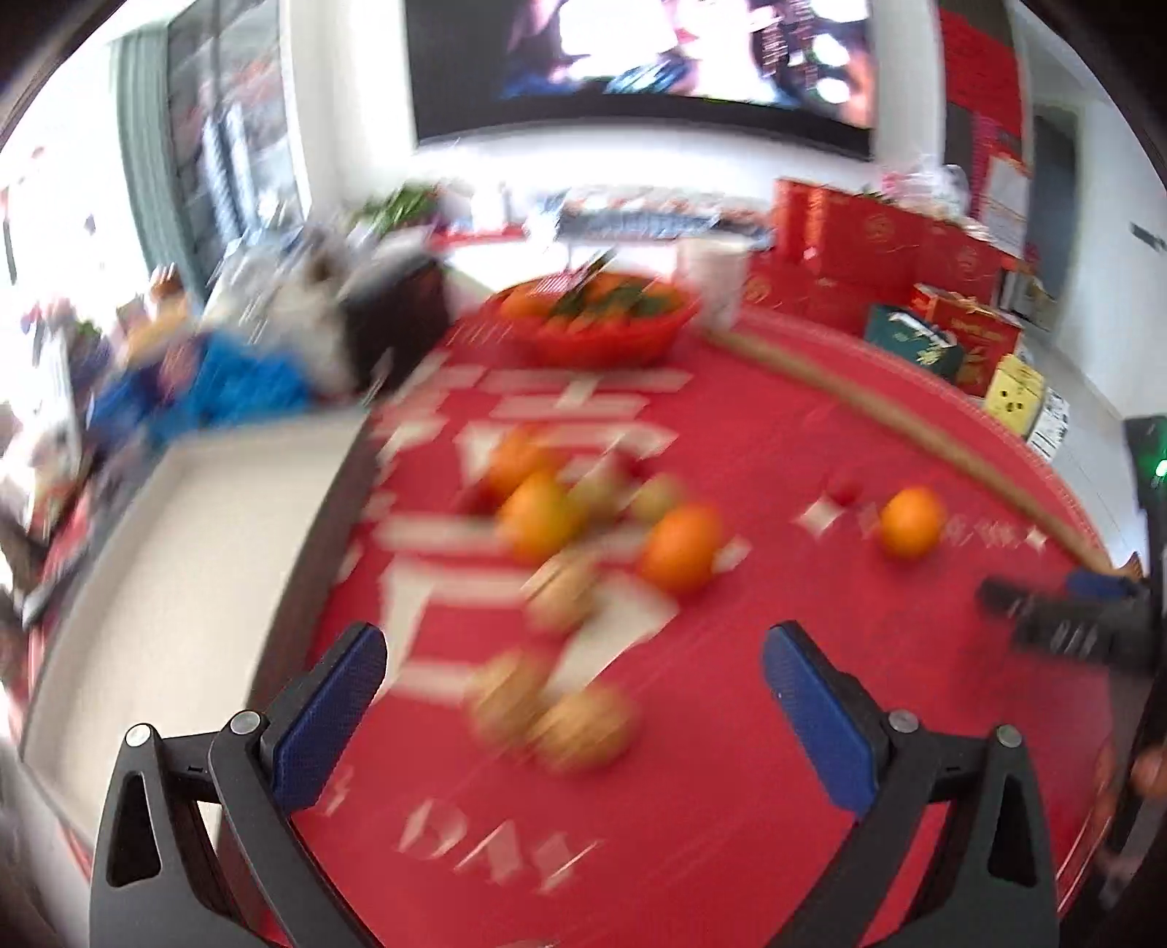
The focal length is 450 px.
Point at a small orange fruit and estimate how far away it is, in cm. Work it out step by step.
Location: (540, 518)
Edges: (508, 544), (567, 495)
Apparent span = √((567 - 508)² + (544 - 495)²) = 77 px
Real span ≈ 3.3 cm
Depth = focal length × real span / apparent span = 450 × 3.3 / 77 = 19.3 cm
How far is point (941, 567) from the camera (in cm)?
17.8
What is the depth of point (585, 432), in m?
0.276
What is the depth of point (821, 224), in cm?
98.7
